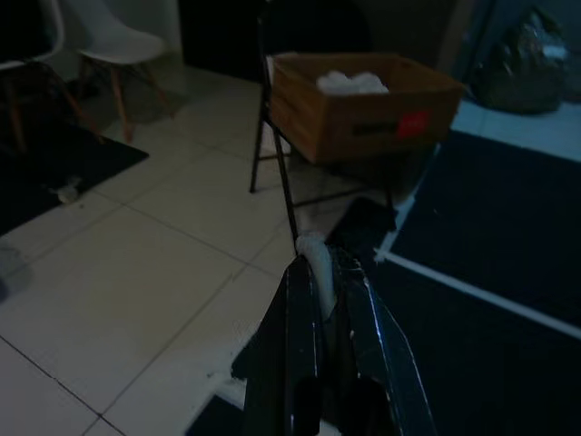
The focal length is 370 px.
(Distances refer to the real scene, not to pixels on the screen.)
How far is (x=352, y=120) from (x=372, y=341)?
2.923ft

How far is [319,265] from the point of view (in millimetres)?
89

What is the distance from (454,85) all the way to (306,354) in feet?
3.601

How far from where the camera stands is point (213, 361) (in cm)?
95.4

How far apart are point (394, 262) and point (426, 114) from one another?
498 mm

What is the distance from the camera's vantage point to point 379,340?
0.069 metres

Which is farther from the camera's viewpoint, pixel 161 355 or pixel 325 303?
pixel 161 355

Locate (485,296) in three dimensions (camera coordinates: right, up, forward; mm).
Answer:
(598, -252, 1163)

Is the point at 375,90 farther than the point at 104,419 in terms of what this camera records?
Yes

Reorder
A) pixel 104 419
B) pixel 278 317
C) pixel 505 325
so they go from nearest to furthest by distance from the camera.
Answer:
1. pixel 278 317
2. pixel 104 419
3. pixel 505 325

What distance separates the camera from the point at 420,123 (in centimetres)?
101.9

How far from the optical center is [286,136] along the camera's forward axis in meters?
1.062

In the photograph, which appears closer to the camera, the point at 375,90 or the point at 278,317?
the point at 278,317

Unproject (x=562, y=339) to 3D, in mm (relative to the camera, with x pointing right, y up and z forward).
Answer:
(762, -350, 1056)

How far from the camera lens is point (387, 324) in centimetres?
7.3

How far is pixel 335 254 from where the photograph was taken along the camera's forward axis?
0.092 m

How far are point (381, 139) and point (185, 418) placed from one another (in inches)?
32.98

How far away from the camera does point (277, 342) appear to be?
0.236ft

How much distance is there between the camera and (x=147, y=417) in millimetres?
853

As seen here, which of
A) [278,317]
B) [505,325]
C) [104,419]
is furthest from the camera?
[505,325]

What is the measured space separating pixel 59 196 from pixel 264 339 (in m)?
1.567

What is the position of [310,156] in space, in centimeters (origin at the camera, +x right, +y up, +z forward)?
(4.1, 15.1, 95.1)

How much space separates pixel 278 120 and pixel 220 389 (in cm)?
72.7
